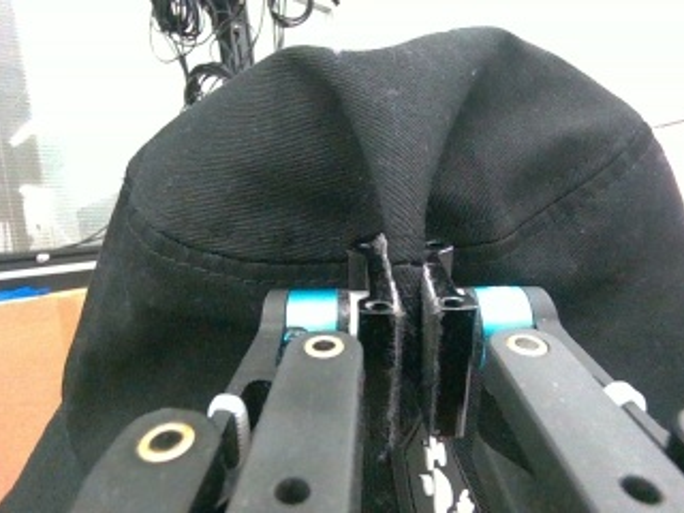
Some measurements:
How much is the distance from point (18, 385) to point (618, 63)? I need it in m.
~2.84 m
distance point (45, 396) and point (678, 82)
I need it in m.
~2.91 m
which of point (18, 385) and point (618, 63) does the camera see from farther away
Point (618, 63)
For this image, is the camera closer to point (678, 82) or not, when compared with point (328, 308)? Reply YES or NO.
NO
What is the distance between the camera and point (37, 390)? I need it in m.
~1.61 m
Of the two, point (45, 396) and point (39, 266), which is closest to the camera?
Point (39, 266)
